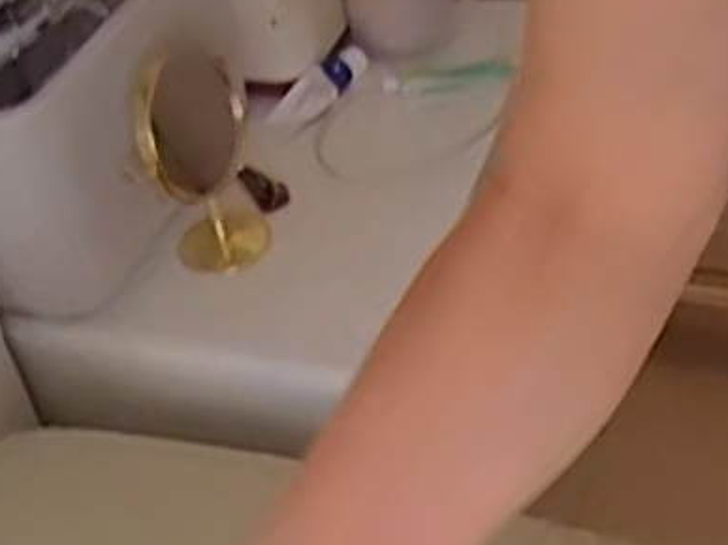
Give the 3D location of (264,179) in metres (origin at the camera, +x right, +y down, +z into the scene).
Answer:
(-0.077, -0.071, 0.899)

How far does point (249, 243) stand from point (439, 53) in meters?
0.254

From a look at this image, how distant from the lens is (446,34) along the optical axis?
0.997 m

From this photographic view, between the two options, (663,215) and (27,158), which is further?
(27,158)

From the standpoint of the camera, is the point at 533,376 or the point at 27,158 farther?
the point at 27,158

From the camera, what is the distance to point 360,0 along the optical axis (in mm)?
1006

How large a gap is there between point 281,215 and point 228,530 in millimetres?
256

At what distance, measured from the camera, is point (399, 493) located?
1.242 ft

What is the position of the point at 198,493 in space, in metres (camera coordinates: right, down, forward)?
(-0.102, 0.137, 0.718)

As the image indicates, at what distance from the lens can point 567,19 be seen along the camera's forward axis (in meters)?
0.351

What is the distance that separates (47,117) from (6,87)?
0.165ft

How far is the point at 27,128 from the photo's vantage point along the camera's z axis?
703mm

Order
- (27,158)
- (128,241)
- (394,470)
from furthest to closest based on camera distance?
(128,241) → (27,158) → (394,470)

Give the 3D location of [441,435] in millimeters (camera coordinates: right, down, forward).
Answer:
(25, 53, 386)

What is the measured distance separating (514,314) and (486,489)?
58mm

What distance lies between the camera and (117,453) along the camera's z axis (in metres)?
0.734

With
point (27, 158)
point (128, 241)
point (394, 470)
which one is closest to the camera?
point (394, 470)

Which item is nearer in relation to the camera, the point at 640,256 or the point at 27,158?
the point at 640,256

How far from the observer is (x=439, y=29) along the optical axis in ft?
3.278

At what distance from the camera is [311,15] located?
0.982 metres

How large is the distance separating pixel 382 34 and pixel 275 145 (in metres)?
0.147

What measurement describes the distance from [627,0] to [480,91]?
1.957 feet

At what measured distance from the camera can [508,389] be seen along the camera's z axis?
1.279 ft
